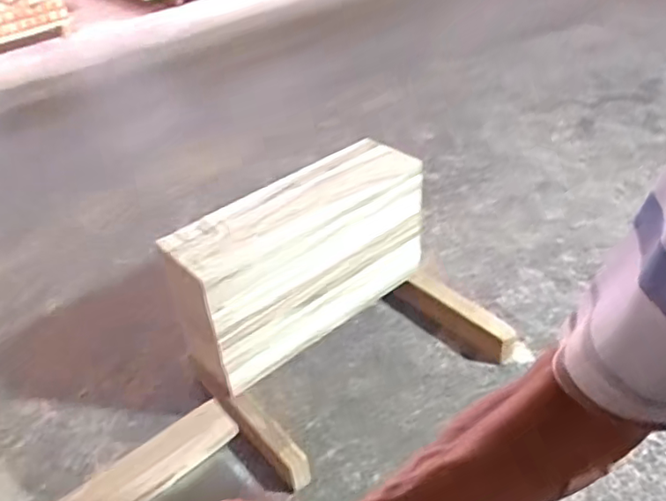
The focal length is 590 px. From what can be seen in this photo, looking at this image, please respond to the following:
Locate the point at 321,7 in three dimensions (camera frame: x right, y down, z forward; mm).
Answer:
(-51, -1036, 2500)

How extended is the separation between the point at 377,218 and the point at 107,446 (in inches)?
34.35

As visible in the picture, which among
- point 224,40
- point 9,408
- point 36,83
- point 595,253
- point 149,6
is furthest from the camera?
point 149,6

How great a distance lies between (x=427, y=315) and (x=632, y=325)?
4.446 feet

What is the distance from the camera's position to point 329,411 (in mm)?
1473

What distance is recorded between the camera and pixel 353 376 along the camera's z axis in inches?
61.17

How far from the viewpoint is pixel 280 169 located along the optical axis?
84.66 inches

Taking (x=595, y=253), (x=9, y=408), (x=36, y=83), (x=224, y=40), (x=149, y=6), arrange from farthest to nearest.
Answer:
(x=149, y=6) > (x=224, y=40) > (x=36, y=83) > (x=595, y=253) > (x=9, y=408)

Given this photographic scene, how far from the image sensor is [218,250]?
4.113ft

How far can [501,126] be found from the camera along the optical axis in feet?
7.431

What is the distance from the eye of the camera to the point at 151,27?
2.474 m

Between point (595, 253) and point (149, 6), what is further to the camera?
point (149, 6)

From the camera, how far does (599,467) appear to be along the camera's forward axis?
0.382 meters

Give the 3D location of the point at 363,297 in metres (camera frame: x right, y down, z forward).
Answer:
(0.083, 0.128, 1.590)

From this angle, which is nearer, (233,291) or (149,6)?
(233,291)

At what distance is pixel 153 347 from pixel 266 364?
0.411 m

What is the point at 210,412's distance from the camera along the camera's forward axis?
54.2 centimetres

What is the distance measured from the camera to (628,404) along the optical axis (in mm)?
330

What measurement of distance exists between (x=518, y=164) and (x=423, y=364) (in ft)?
3.192

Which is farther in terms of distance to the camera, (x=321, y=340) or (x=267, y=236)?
(x=321, y=340)

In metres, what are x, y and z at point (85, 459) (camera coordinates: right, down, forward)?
(-0.602, 0.510, 1.427)

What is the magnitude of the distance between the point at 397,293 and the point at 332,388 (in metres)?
0.337

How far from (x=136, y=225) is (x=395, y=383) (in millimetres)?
1043
